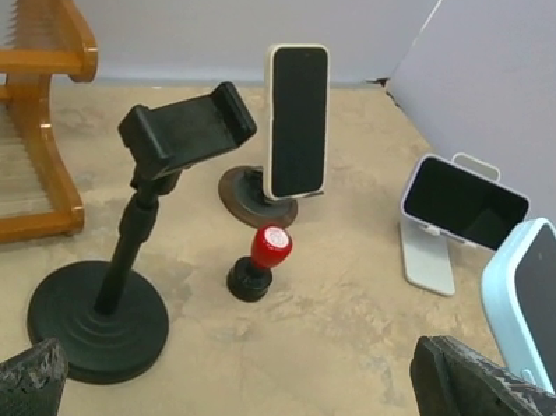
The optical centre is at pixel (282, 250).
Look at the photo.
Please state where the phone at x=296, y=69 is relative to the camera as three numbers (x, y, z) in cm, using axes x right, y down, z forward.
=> (1.3, -17.3, 57.3)
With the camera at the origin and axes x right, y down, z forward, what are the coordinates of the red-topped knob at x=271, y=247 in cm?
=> (-1.0, -0.2, 52.8)
